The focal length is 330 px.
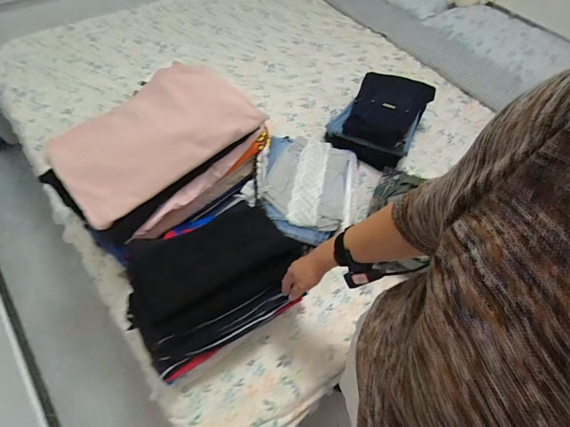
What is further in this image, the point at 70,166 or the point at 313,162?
the point at 313,162

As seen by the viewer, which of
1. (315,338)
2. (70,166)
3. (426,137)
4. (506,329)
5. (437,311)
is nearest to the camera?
(506,329)

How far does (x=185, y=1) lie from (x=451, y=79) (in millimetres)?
1272

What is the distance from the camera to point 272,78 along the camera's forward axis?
1.358 m

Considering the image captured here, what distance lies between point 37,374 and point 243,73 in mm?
1394

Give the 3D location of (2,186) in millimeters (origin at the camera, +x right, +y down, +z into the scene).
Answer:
(-1411, -138, 1677)

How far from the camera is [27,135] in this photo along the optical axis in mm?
1193

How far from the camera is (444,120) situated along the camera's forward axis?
49.53 inches

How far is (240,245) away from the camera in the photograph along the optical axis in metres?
0.676

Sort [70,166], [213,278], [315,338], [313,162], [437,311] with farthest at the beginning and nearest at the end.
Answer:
[313,162] → [315,338] → [70,166] → [213,278] → [437,311]

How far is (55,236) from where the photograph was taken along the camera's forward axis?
171.3cm

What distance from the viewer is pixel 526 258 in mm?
180

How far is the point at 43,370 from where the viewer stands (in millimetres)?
1249

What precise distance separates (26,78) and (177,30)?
2.059 ft

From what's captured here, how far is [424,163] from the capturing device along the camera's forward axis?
1160 mm

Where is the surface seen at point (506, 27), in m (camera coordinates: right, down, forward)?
(1.010, -0.850, 1.458)

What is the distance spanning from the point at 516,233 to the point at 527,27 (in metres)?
1.817

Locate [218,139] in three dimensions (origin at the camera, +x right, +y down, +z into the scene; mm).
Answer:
(-166, -186, 822)

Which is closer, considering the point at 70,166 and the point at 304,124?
the point at 70,166

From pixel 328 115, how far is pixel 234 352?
0.906 metres

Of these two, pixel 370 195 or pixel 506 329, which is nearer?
pixel 506 329

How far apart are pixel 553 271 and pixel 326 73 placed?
1348 millimetres

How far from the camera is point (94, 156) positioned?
747 millimetres
